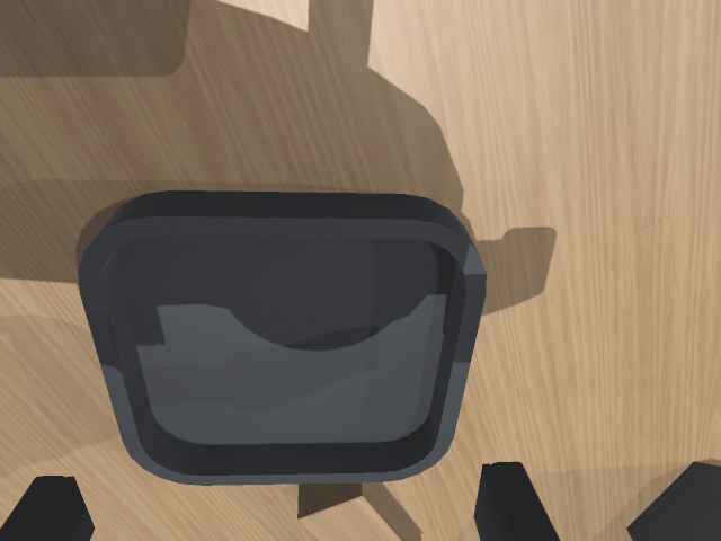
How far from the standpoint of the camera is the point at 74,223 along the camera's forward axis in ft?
0.49

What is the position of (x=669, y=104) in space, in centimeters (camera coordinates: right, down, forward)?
(8.5, -4.6, 14.4)

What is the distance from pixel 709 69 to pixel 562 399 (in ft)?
0.41

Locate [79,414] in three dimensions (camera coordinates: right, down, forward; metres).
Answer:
(-0.107, 0.055, 0.190)

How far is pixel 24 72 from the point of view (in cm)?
12.6

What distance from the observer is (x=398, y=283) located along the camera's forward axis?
0.17 metres

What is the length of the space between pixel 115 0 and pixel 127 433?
0.438 ft

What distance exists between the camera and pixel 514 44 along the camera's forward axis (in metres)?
0.13

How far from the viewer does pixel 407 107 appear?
0.454 feet

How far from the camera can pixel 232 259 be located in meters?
0.16

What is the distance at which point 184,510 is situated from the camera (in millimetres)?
225

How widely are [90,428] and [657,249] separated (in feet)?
0.70

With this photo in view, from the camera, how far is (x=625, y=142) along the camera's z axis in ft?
0.49

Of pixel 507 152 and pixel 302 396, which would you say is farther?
pixel 302 396

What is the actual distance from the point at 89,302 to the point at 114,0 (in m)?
0.08

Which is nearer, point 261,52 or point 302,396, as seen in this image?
point 261,52
